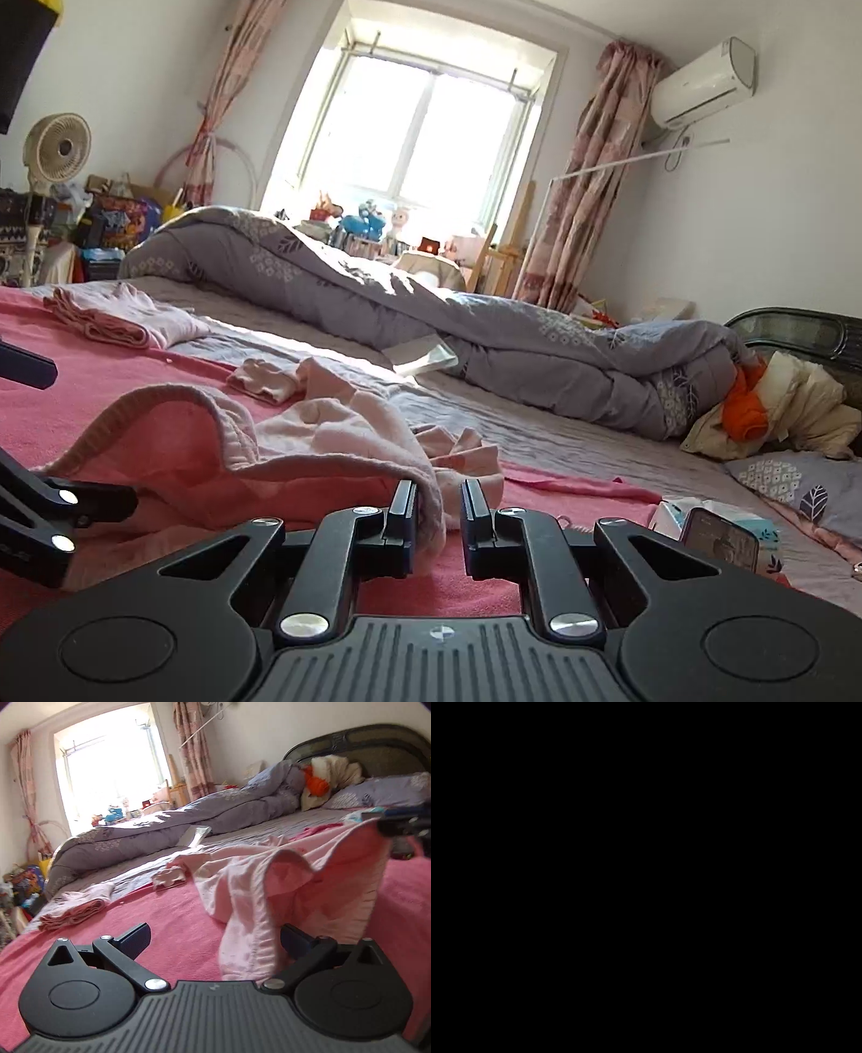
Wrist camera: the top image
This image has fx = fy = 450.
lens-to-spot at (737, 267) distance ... 1.54 metres
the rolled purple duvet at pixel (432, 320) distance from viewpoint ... 1.08 metres
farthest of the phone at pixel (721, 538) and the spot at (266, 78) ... The spot at (266, 78)
